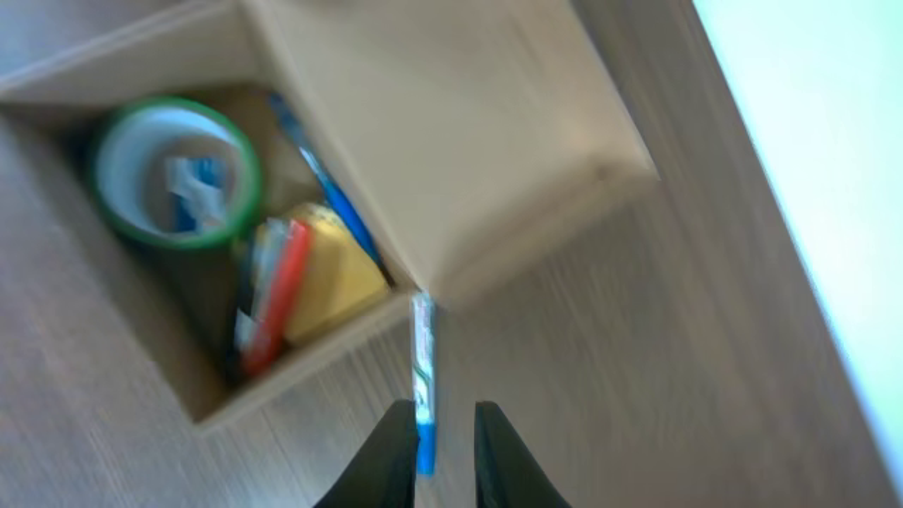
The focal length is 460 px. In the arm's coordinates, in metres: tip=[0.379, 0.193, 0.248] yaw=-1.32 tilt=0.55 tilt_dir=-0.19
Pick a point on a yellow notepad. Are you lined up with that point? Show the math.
Yellow notepad: pixel (343, 287)
Spot straight below the gripper: (372, 335)
Error right in the picture ~ -0.014 m
Error up in the picture ~ 0.025 m
Picture right, in the arm's axes = (cos(yaw), sin(yaw)) = (cos(-1.32), sin(-1.32)) = (0.248, -0.969)
Picture up, in the arm's axes = (-sin(yaw), cos(yaw)) = (0.969, 0.248)
Move = error right * picture right + error up * picture up = -0.014 * (0.248, -0.969) + 0.025 * (0.969, 0.248) = (0.021, 0.020) m
Target = tip + move = (0.379, 0.193) + (0.021, 0.020) = (0.400, 0.213) m
Length of the move = sqrt(0.021**2 + 0.020**2) = 0.029 m
Lined up (within 0.02 m)? 0.029 >= 0.02, so no
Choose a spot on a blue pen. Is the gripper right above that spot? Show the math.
Blue pen: pixel (336, 199)
Spot straight below the gripper: (372, 335)
Error right in the picture ~ -0.020 m
Error up in the picture ~ 0.086 m
Picture right, in the arm's axes = (cos(yaw), sin(yaw)) = (cos(-1.32), sin(-1.32)) = (0.248, -0.969)
Picture up, in the arm's axes = (-sin(yaw), cos(yaw)) = (0.969, 0.248)
Move = error right * picture right + error up * picture up = -0.020 * (0.248, -0.969) + 0.086 * (0.969, 0.248) = (0.078, 0.041) m
Target = tip + move = (0.379, 0.193) + (0.078, 0.041) = (0.457, 0.234) m
Length of the move = sqrt(0.078**2 + 0.041**2) = 0.088 m
Lined up (within 0.02 m)? 0.088 >= 0.02, so no
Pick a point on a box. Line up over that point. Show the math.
Box: pixel (453, 98)
Spot straight below the gripper: (372, 335)
Error right in the picture ~ 0.042 m
Error up in the picture ~ 0.135 m
Picture right, in the arm's axes = (cos(yaw), sin(yaw)) = (cos(-1.32), sin(-1.32)) = (0.248, -0.969)
Picture up, in the arm's axes = (-sin(yaw), cos(yaw)) = (0.969, 0.248)
Move = error right * picture right + error up * picture up = 0.042 * (0.248, -0.969) + 0.135 * (0.969, 0.248) = (0.141, -0.007) m
Target = tip + move = (0.379, 0.193) + (0.141, -0.007) = (0.520, 0.186) m
Length of the move = sqrt(0.141**2 + (-0.007)**2) = 0.141 m
Already lined up (within 0.02 m)? 0.141 >= 0.02, so no
